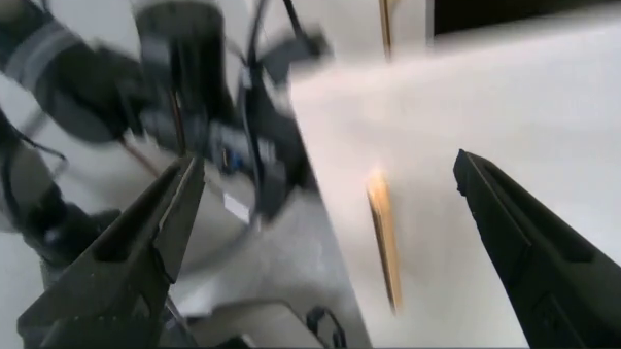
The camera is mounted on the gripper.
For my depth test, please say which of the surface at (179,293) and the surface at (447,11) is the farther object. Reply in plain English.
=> The surface at (179,293) is the more distant one.
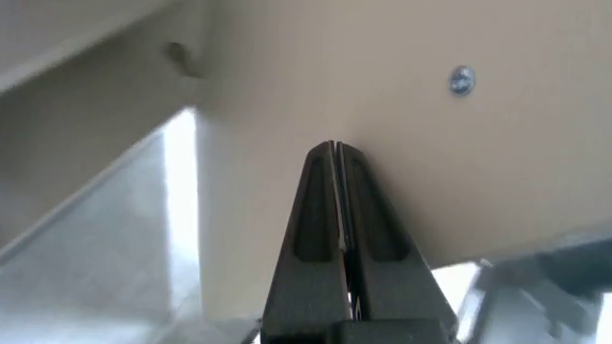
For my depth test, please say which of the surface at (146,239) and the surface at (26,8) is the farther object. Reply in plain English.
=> The surface at (146,239) is the more distant one.
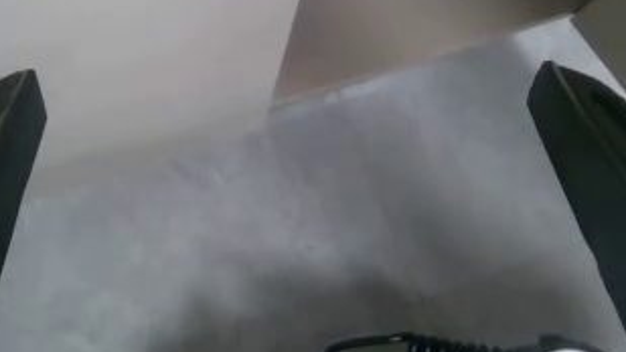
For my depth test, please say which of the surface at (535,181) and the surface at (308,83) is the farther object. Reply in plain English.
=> The surface at (535,181) is the more distant one.
